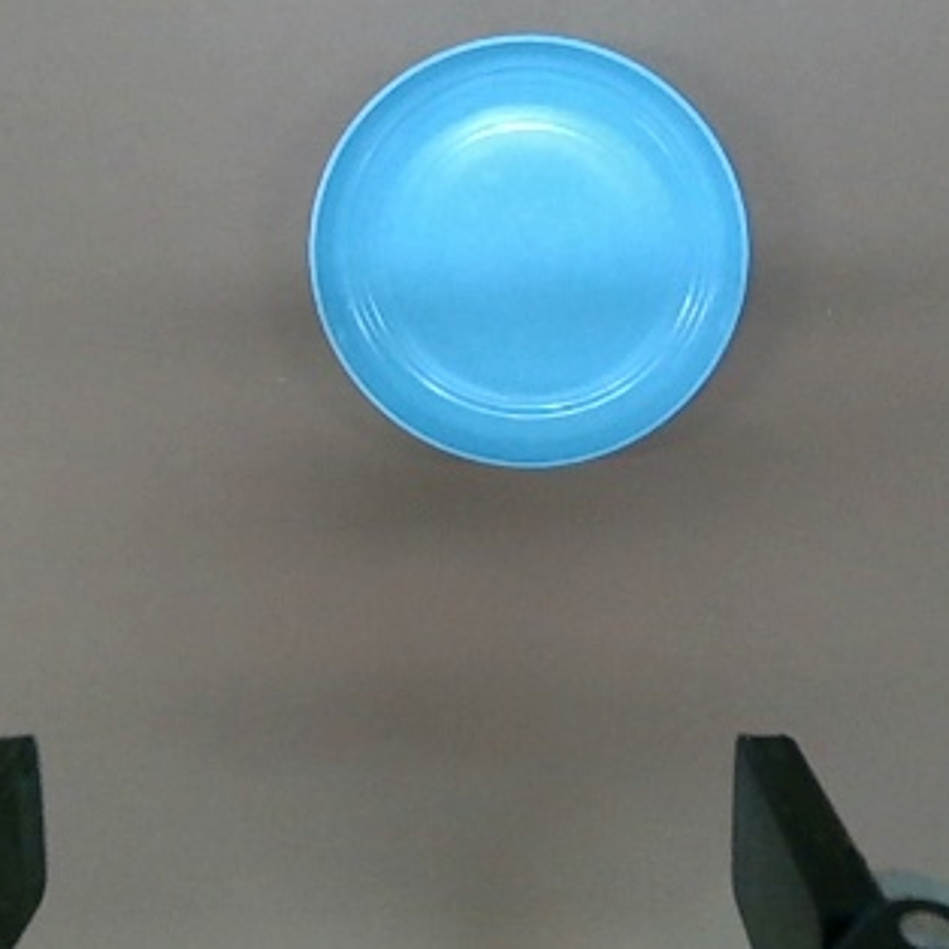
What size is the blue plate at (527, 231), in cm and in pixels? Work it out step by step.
True span: about 19.6 cm
Edge pixels: (312, 252), (748, 252)
Span in the image = 748 - 312 = 436 px
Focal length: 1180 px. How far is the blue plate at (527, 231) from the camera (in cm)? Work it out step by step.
Distance = focal length * true span / span in the image = 1180 * 19.6 / 436 = 53.0 cm
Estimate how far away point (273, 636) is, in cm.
60.0
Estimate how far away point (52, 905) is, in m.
0.645
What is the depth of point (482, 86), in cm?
52.8
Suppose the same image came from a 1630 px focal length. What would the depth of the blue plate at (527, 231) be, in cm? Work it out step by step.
Distance = focal length * true span / span in the image = 1630 * 19.6 / 436 = 73.3 cm
